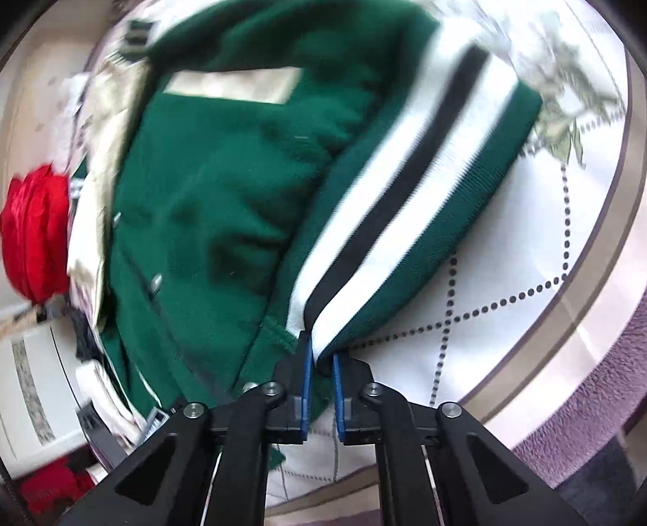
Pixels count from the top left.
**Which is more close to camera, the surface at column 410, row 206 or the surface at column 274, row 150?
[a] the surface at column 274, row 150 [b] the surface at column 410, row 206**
[b] the surface at column 410, row 206

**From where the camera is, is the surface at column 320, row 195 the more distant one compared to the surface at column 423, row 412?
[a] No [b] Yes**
[b] Yes

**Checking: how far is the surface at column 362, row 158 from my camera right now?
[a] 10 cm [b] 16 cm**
[a] 10 cm

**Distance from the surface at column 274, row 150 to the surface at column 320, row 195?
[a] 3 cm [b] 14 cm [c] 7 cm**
[a] 3 cm

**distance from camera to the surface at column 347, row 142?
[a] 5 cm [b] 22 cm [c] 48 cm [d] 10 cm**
[d] 10 cm

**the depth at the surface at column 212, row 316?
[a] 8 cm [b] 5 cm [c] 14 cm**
[c] 14 cm

